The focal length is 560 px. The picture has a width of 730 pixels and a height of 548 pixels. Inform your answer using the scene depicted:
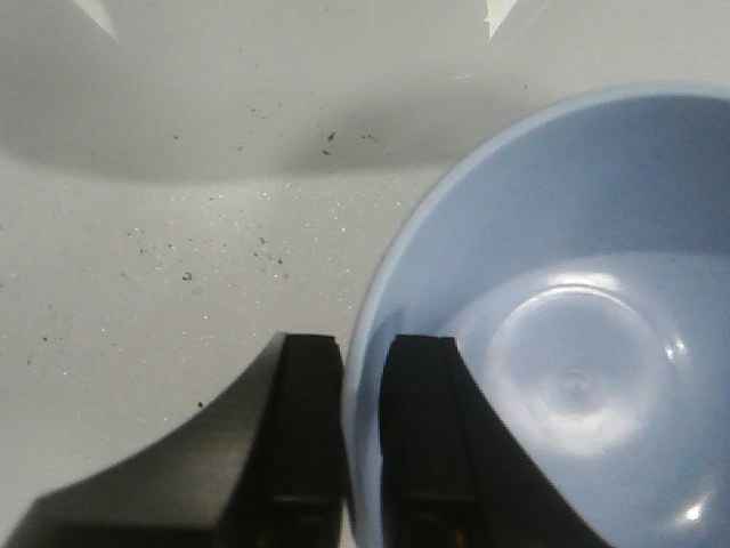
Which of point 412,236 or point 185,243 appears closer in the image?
point 412,236

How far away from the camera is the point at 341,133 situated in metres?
0.169

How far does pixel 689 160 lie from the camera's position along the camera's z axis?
0.130 m

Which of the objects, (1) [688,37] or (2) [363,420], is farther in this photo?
(1) [688,37]

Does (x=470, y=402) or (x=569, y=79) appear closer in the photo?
(x=470, y=402)

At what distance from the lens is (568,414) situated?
0.157 meters

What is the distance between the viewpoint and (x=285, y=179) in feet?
0.547

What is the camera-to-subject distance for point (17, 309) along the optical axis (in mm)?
158

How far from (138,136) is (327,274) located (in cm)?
6.9

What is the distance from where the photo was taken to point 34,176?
0.162 meters

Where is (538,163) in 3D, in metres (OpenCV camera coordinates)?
(0.039, -0.019, 0.125)

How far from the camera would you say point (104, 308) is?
0.160 meters

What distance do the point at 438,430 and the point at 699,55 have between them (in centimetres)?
15.9

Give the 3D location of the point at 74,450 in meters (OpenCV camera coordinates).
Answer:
(-0.080, 0.056, 0.156)

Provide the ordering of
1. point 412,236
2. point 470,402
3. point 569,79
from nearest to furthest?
point 470,402 < point 412,236 < point 569,79

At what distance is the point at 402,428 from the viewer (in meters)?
0.084

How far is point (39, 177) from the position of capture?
163 millimetres

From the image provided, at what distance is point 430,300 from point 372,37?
0.086 metres

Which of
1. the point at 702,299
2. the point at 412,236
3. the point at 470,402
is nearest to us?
the point at 470,402

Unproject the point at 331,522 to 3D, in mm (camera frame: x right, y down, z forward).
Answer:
(-4, 35, 73)

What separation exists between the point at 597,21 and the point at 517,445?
0.146m

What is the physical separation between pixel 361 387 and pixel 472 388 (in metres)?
0.020

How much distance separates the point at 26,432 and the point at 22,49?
0.361 feet
